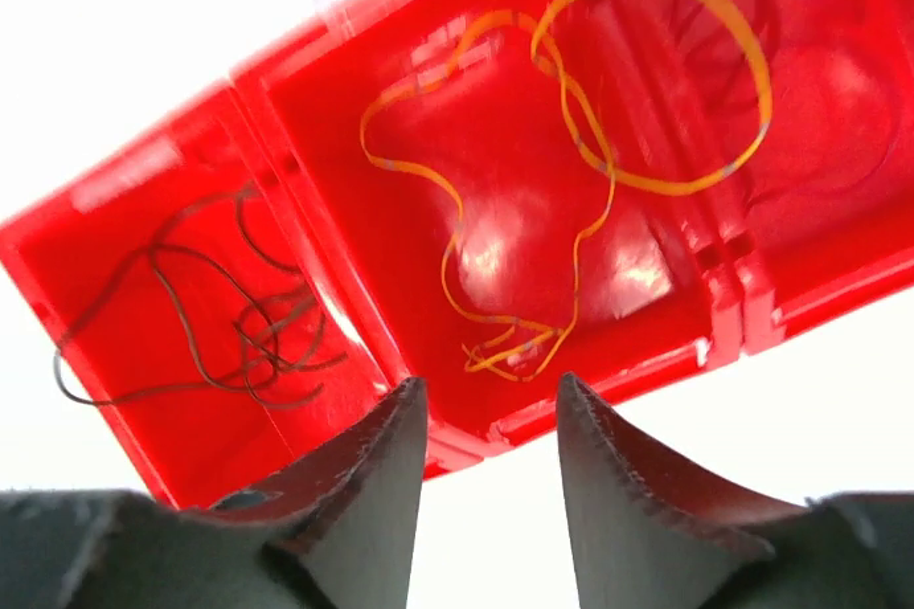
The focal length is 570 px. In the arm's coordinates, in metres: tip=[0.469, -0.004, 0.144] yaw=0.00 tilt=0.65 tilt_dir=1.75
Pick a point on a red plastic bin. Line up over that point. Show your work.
Red plastic bin: pixel (893, 184)
Where the gripper would land: (527, 288)
Gap right in the image ≈ 0.156 m
Gap up in the image ≈ 0.049 m
Image right, in the arm's axes = (cos(yaw), sin(yaw)) = (cos(0.00), sin(0.00)) = (1.000, 0.000)
Image up, in the arm's axes = (-sin(yaw), cos(yaw)) = (0.000, 1.000)
Move = gap right * image right + gap up * image up = 0.156 * (1.000, 0.000) + 0.049 * (0.000, 1.000) = (0.156, 0.049) m
Goal = tip + move = (0.469, -0.004) + (0.156, 0.049) = (0.625, 0.045) m
Length of the move = sqrt(0.156^2 + 0.049^2) = 0.164 m
Lined up already (within 0.02 m)? 0.164 >= 0.02, so no
